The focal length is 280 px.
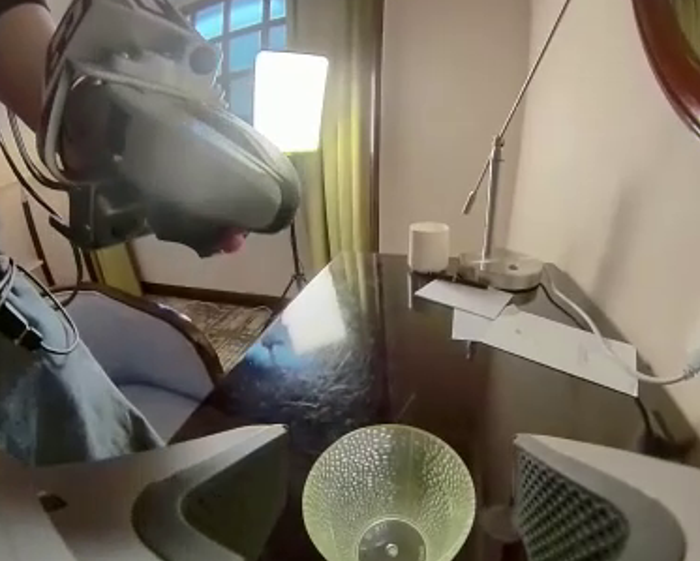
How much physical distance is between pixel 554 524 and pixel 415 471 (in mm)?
84

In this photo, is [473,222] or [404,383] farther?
[473,222]

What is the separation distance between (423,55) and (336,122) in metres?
0.468

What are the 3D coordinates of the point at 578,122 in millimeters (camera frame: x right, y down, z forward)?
(535, -396, 499)

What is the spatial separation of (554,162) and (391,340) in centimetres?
73.1

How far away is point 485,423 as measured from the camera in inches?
9.18

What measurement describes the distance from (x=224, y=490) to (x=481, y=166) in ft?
4.104

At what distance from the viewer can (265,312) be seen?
1969 mm

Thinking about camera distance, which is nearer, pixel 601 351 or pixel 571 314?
pixel 601 351

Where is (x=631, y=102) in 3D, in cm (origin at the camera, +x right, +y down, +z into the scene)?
(47.3, -32.7, 30.0)

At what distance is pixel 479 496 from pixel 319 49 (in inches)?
60.33

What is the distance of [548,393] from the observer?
25.0 cm

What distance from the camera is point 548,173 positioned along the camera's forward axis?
69.5cm

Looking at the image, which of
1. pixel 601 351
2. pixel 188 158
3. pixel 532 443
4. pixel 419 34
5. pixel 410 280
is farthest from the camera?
pixel 419 34

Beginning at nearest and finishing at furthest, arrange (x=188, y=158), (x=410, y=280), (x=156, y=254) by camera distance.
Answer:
(x=188, y=158), (x=410, y=280), (x=156, y=254)

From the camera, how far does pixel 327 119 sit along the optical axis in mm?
1205

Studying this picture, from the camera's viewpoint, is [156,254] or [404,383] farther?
[156,254]

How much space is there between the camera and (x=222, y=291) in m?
2.097

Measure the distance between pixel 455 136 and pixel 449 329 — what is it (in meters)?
0.964

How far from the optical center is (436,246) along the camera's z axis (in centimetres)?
55.0

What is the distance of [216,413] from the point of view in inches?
10.96

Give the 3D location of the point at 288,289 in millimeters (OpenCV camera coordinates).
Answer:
(-343, 51, 1573)

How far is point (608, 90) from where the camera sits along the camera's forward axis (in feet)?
1.192
